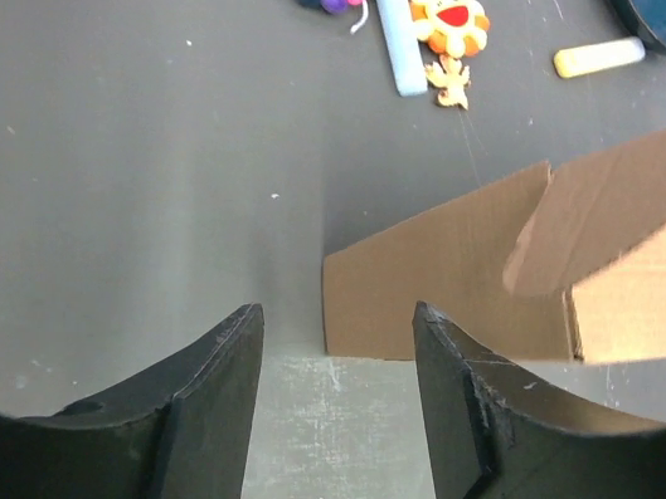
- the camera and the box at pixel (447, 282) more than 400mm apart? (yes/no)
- no
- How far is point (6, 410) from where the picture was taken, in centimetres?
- about 23.3cm
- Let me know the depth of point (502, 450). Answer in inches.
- about 2.7in
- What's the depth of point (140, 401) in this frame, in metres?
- about 0.077m
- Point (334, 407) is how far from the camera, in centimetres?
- about 30.0cm
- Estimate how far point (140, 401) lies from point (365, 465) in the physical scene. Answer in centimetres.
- about 25.6cm
